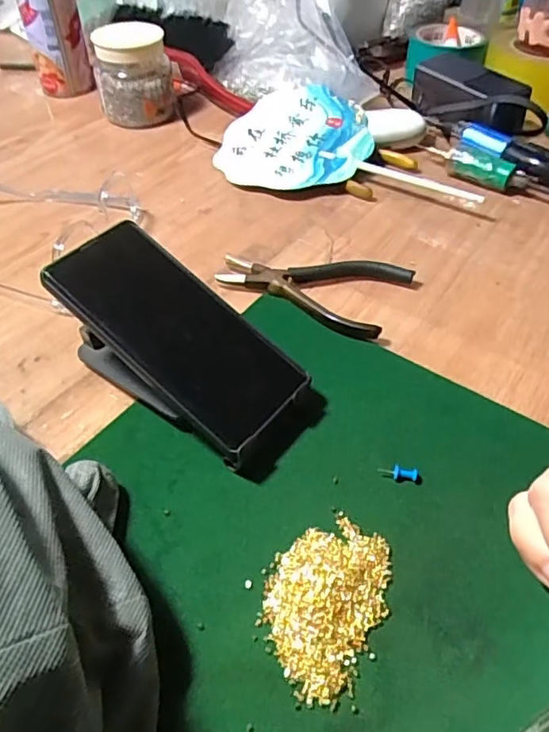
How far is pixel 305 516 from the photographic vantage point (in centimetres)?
31.2

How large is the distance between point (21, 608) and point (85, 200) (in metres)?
0.423

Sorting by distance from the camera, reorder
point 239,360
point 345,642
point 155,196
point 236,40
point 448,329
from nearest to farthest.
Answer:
1. point 345,642
2. point 239,360
3. point 448,329
4. point 155,196
5. point 236,40

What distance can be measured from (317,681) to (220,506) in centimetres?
10.2

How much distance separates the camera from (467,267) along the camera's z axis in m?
0.460

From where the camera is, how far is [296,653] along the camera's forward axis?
10.34 inches

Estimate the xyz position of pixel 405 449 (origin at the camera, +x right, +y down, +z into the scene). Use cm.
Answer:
(7.8, 5.0, 34.1)

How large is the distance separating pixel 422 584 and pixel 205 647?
0.111 metres

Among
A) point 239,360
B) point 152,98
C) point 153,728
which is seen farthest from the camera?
point 152,98

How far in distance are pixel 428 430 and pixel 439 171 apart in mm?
323

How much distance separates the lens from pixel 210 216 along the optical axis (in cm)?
51.6

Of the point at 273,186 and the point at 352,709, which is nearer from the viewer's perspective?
the point at 352,709

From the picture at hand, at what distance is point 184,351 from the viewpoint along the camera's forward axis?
33.9 cm

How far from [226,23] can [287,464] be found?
1.982 feet

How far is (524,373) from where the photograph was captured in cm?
38.4

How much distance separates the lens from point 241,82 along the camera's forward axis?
0.675 m

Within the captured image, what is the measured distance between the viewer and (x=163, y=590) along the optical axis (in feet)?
0.946

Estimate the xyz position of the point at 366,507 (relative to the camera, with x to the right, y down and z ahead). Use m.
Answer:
(0.051, 0.079, 0.316)

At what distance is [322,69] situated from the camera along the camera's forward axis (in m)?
0.621

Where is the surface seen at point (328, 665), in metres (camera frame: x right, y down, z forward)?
(0.025, 0.137, 0.260)

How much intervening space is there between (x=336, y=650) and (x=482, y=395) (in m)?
0.188

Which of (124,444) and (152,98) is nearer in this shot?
(124,444)

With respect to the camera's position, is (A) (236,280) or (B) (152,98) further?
(B) (152,98)
